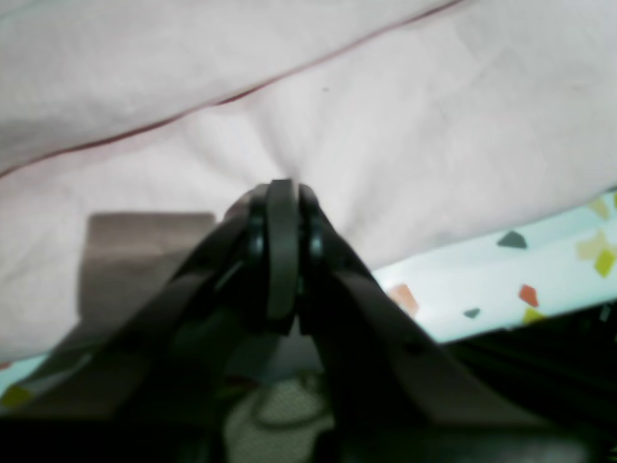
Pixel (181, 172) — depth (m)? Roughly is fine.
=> ~0.13 meters
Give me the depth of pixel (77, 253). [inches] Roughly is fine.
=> ~5 inches
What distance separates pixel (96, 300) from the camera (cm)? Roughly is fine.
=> ~12 centimeters
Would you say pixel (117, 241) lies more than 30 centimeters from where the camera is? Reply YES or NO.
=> NO
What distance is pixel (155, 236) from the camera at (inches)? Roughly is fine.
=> ~5 inches
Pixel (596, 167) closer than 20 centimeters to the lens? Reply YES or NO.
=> YES
